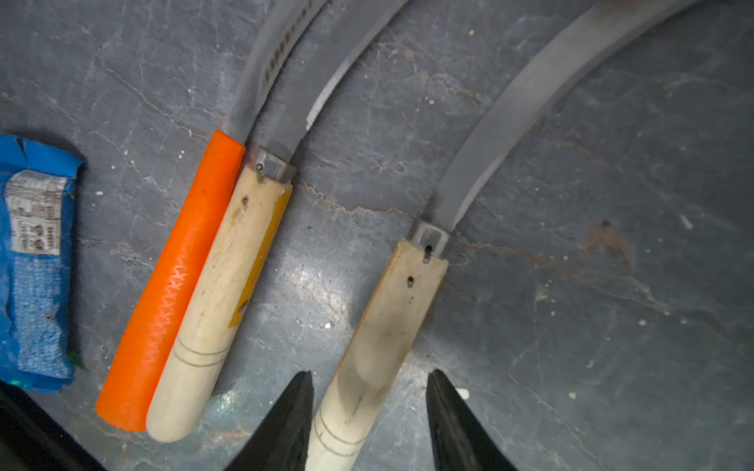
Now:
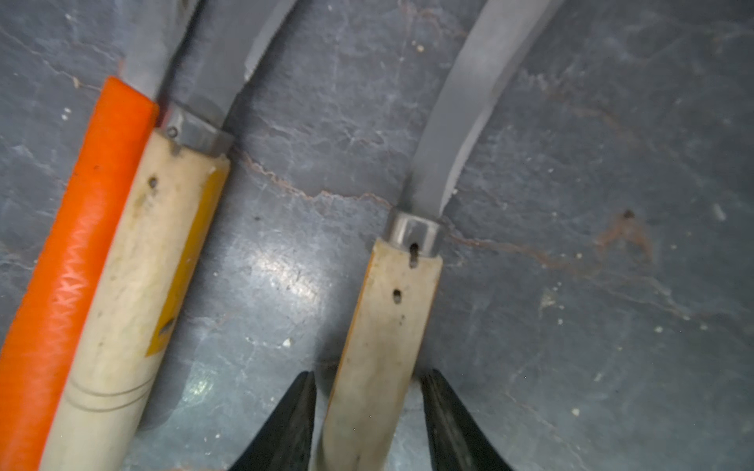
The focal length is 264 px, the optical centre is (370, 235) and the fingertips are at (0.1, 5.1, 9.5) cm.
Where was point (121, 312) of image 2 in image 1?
[217, 291]
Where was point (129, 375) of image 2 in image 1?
[216, 340]
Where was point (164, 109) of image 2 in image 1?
[248, 149]
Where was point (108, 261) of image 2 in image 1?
[211, 255]
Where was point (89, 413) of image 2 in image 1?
[189, 367]
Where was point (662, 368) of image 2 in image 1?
[649, 358]
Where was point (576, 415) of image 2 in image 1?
[573, 398]
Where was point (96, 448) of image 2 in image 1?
[190, 395]
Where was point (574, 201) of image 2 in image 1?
[558, 213]
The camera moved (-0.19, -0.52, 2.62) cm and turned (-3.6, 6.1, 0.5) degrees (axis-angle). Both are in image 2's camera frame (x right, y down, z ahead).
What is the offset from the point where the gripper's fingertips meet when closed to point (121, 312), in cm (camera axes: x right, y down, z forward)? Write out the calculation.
In image 1: (217, 291)
Lens distortion: small
Corrected for the turn = (217, 291) rotated by (3.6, -6.1, -0.5) degrees = (179, 279)
Shift in x = 179 - 121 = 58 px
Pixels from centre = 179 - 370 = -191 px
Depth = (focal length * move right - pixels from centre * move ahead) / shift = (264 * (-0.19) - (-191) * 2.62) / 58 = (-50.16 - (-500.42)) / 58 = 450.26 / 58 = 7.8 cm
Right of the camera ≈ -7.3 cm
Down from the camera ≈ 2.1 cm
Offset = (right, down, depth) - fingertips = (-7.3, 2.1, 7.8) - (0.1, 5.1, 9.5) = (-7.4, -3.0, -1.7) cm
Between the fingers? no
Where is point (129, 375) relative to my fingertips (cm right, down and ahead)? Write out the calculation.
In image 1: (216, 340)
Lens distortion: small
Corrected for the turn = (216, 340) rotated by (3.6, -6.1, -0.5) degrees = (181, 329)
Shift in x = 181 - 129 = 52 px
Pixels from centre = 181 - 370 = -189 px
Depth = (focal length * move right - pixels from centre * move ahead) / shift = (264 * (-0.19) - (-189) * 2.62) / 52 = (-50.16 - (-495.18)) / 52 = 445.02 / 52 = 8.6 cm
Right of the camera ≈ -7.8 cm
Down from the camera ≈ 4.2 cm
Offset = (right, down, depth) - fingertips = (-7.8, 4.2, 8.6) - (0.1, 5.1, 9.5) = (-7.9, -0.9, -0.9) cm
Between the fingers? no
